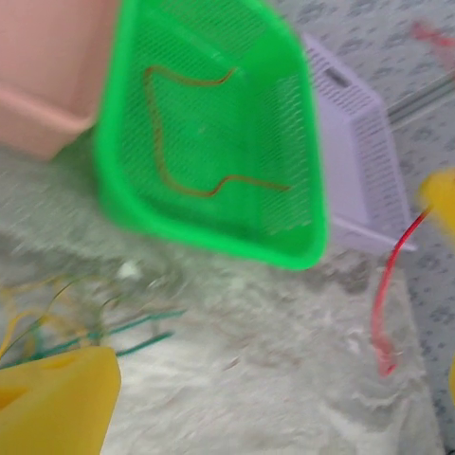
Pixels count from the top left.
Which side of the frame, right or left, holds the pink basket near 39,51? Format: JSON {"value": "left"}
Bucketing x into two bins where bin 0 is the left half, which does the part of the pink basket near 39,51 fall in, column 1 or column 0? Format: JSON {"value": "column 0"}
